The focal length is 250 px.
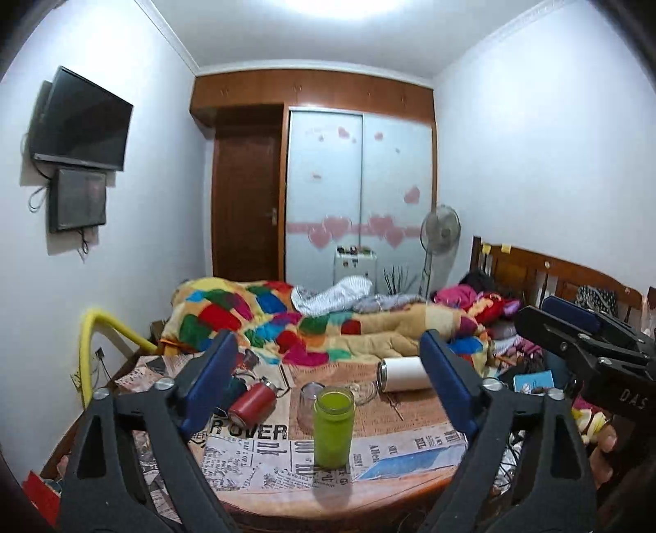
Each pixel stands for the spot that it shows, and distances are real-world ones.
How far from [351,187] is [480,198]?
1.19 meters

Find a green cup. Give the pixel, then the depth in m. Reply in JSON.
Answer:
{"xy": [333, 427], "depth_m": 0.307}

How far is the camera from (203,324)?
0.84 meters

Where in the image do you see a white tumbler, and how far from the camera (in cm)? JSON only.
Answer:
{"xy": [404, 374], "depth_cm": 52.0}

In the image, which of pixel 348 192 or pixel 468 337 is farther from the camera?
pixel 348 192

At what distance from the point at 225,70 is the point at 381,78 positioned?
1.61 m

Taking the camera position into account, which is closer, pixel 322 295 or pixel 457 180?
pixel 322 295

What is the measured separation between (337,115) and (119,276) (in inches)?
90.69

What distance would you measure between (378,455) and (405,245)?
2278 millimetres

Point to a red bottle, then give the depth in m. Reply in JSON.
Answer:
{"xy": [252, 403], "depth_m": 0.443}

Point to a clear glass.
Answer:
(308, 404)

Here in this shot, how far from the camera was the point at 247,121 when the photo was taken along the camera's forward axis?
8.062 feet

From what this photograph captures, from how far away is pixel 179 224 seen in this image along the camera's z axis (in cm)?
214.0

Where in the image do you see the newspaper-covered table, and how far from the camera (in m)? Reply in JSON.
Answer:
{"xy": [263, 459], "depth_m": 0.351}

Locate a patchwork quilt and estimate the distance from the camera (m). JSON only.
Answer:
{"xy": [295, 324], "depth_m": 1.046}

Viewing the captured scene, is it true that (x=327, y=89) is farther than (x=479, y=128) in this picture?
Yes

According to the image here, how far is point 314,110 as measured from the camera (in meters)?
2.11

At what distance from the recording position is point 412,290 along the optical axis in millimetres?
2513

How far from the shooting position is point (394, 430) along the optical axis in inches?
16.83

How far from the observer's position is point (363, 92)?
2.08m

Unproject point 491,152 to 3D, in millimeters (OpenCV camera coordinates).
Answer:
(1215, -837, 1457)

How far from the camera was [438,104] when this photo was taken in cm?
208.4

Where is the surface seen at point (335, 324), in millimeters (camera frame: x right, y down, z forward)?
(29, 249, 1035)
